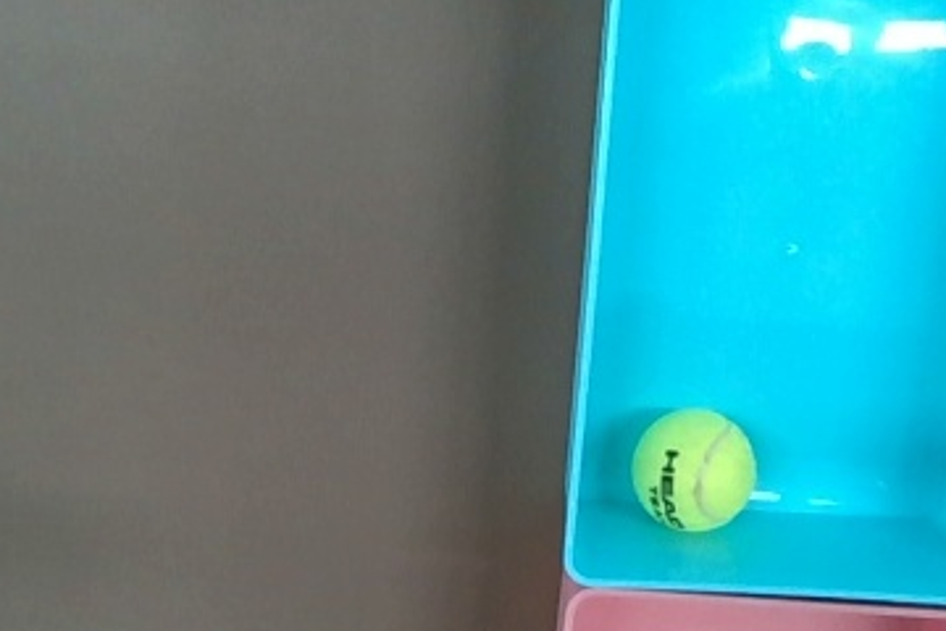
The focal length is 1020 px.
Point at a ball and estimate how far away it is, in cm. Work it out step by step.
Location: (692, 466)
Edges: (631, 470), (755, 470)
Size in the image = 755 - 631 = 124 px
Actual size ≈ 6.6 cm
Depth = focal length × actual size / size in the image = 1020 × 6.6 / 124 = 54.3 cm
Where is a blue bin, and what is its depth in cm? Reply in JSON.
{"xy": [857, 182], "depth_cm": 54.9}
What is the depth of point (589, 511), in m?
0.584
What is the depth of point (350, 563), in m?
0.611
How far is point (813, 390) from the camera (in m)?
0.580
